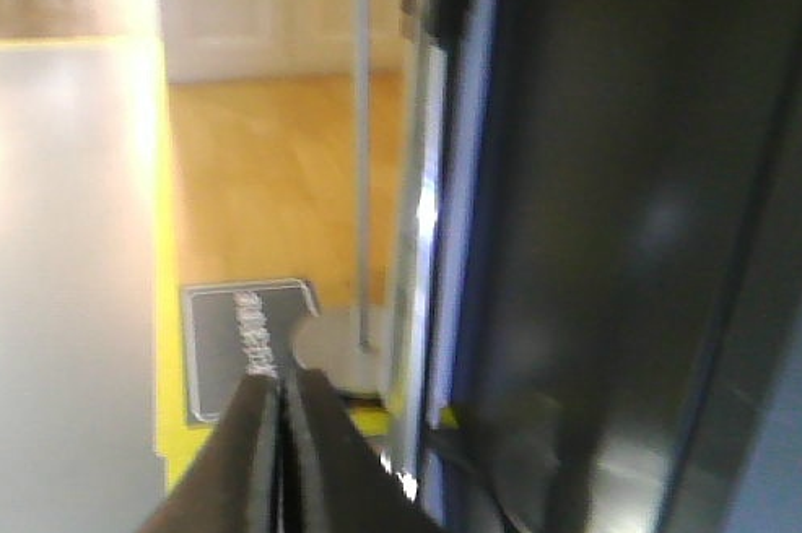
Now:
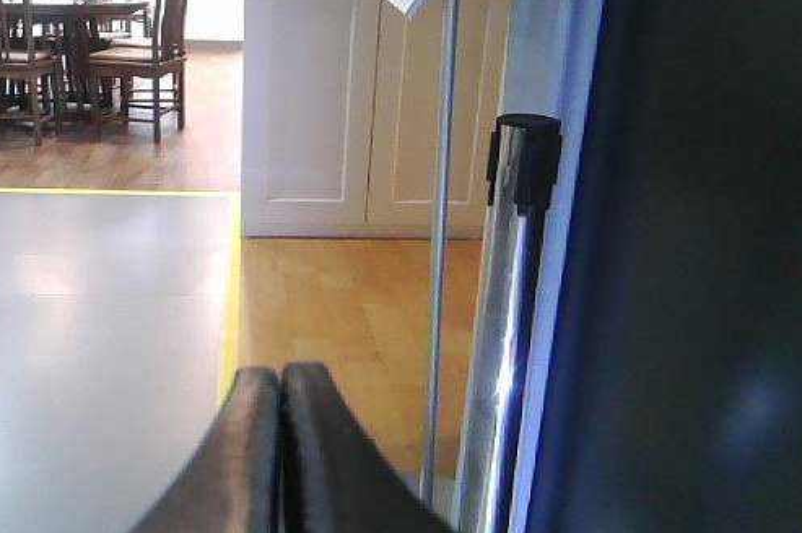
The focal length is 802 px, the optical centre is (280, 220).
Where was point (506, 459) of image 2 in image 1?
[433, 287]
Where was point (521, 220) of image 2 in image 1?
[439, 53]
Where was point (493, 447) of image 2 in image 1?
[420, 279]
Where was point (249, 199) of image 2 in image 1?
[169, 44]
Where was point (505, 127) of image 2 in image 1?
out of view
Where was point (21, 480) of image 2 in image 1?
out of view
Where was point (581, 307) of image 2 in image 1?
[501, 136]
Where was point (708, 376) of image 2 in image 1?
[619, 196]
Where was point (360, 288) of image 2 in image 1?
[288, 129]
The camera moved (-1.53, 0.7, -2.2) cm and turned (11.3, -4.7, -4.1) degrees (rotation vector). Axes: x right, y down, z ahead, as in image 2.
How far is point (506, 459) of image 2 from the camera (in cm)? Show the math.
Match in image 1: (433, 287)
Lens distortion: small
Corrected for the turn = (433, 287) rotated by (-11.3, 4.7, 4.1) degrees = (499, 468)
Parallax in y = 468 - 459 = 9 px, too small to triangulate
Depth by eye ≈ 96.6 cm
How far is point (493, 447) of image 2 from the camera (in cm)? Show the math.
Match in image 1: (420, 279)
Lens distortion: small
Corrected for the turn = (420, 279) rotated by (-11.3, 4.7, 4.1) degrees = (485, 458)
Parallax in y = 458 - 447 = 11 px
Pixels from centre = 458 - 220 = 238 px
Depth = (focal length * move down - pixels from centre * move ahead) / parallax = (802 * 0.7 - 238 * (-2.2)) / 11 = (561.4 - (-523.6)) / 11 = 1085 / 11 = 98.6 cm
